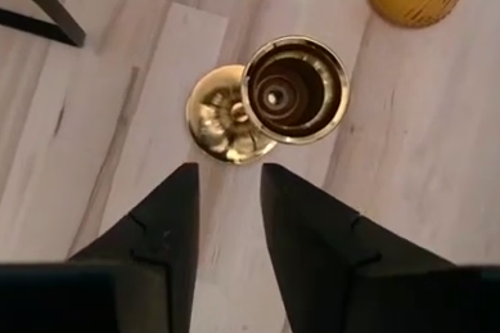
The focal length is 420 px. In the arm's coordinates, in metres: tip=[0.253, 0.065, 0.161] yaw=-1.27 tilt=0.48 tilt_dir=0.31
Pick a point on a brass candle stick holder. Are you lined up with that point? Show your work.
Brass candle stick holder: at (264, 103)
Going straight down, the gripper lands at: (212, 175)
Offset right in the image ≈ 0.011 m
Offset up in the image ≈ 0.025 m
Image right, in the arm's axes = (cos(yaw), sin(yaw)) = (cos(-1.27), sin(-1.27)) = (0.296, -0.955)
Image up, in the arm's axes = (-sin(yaw), cos(yaw)) = (0.955, 0.296)
Move = offset right × image right + offset up × image up = 0.011 × (0.296, -0.955) + 0.025 × (0.955, 0.296) = (0.027, -0.003) m
New position = tip + move = (0.253, 0.065) + (0.027, -0.003) = (0.280, 0.062) m
Length of the move = √(0.027² + (-0.003)²) = 0.027 m
Lined up (within 0.02 m)? 0.027 ≥ 0.02, so no
